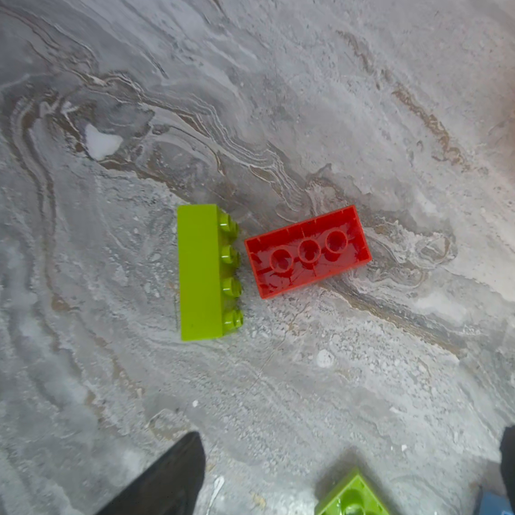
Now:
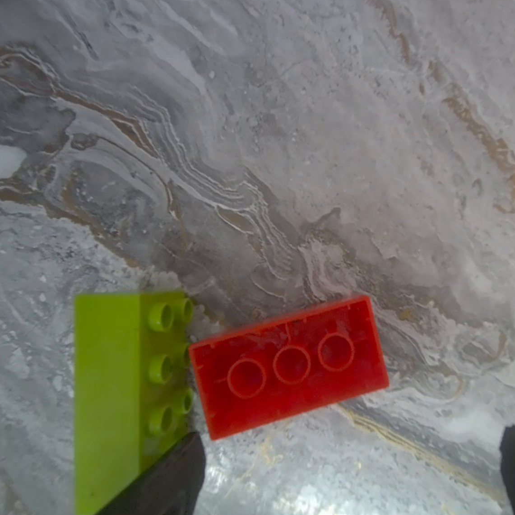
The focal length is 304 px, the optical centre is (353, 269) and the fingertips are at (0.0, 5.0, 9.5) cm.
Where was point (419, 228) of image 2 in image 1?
[384, 173]
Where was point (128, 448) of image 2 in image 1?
[215, 300]
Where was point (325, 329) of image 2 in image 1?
[328, 226]
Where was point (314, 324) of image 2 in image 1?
[321, 223]
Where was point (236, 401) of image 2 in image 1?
[274, 275]
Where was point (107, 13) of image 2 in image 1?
[173, 50]
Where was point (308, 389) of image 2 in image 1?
[319, 266]
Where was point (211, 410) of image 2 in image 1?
[260, 280]
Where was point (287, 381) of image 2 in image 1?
[306, 260]
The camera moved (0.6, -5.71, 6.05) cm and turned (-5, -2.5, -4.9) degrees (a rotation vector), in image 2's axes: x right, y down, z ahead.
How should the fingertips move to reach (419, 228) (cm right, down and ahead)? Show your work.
Same point in image 1: (384, 173)
Lens distortion: small, but non-square pixels can throw off triangulation
Depth by eye ≈ 13.3 cm
Right of the camera = (x − centre x) × depth / focal length = (419 − 353) × 13.3 / 304 = 2.9 cm
Down from the camera = (y − centre y) × depth / focal length = (228 − 269) × 13.3 / 304 = -1.8 cm
Offset = (right, down, depth) − fingertips = (2.9, -1.8, 13.3) − (0.0, 5.0, 9.5) = (2.9, -6.8, 3.8) cm
Between the fingers? no
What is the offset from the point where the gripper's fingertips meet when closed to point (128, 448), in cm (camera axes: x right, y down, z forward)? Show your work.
Same point in image 1: (215, 300)
Lens distortion: small
Corrected for the turn = (215, 300) rotated by (5, 2.5, 4.9) degrees = (230, 262)
Disparity in y = 262 − 448 = -186 px
Pixels from centre = 262 − 269 = -7 px
Depth = (focal length × move down − pixels from centre × move ahead) / disparity = (304 × (-5.71) − (-7) × 6.05) / (-186) = (-1735.84 − (-42.35)) / (-186) = -1693.49 / (-186) = 9.1 cm
Right of the camera ≈ -6.8 cm
Down from the camera ≈ 5.0 cm
Offset = (right, down, depth) − fingertips = (-6.8, 5.0, 9.1) − (0.0, 5.0, 9.5) = (-6.8, 0.0, -0.4) cm
Between the fingers? no
